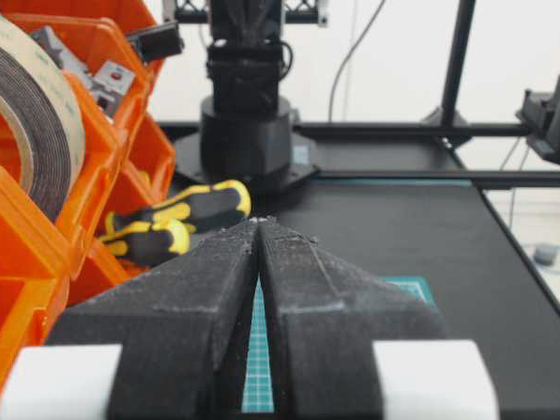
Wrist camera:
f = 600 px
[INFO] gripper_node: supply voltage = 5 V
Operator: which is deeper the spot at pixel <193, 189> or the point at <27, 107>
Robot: spot at pixel <193, 189>
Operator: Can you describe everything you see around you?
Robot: My dark gripper fingers, with white pads near their ends, reach over a black table with a green gridded mat on it. On the left are orange bins holding a roll of tape and some metal parts, with yellow-and-black handles beside them. Behind them stands a black robot-like base in front of a dark metal frame and a pale wall.
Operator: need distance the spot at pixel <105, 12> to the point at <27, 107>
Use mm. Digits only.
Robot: 266
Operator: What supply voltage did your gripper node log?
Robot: 5 V
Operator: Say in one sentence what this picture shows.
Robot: It shows a gripper over a black work table with a green gridded mat, orange bins of parts and tape on the left, and a black machine base at the back.
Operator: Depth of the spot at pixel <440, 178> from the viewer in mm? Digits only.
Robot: 831
